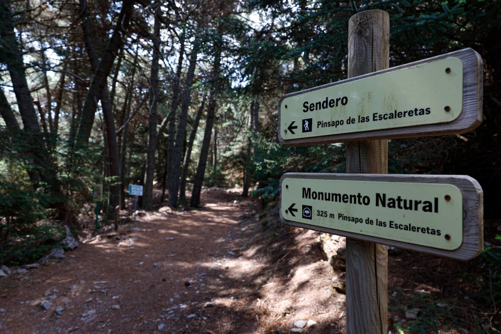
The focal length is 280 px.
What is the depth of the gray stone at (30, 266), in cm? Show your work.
Endpoints: (22, 267), (40, 264)
Actual size ≈ 36.6 cm
Size in the image = sqrt((40 - 22)^2 + (267 - 264)^2) = 18 px
Depth = focal length * actual size / size in the image = 280 * 36.6 / 18 = 569.3 cm
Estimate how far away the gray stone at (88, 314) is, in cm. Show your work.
Endpoints: (81, 316), (96, 311)
Actual size ≈ 23.9 cm
Size in the image = sqrt((96 - 81)^2 + (316 - 311)^2) = 16 px
Depth = focal length * actual size / size in the image = 280 * 23.9 / 16 = 418.2 cm
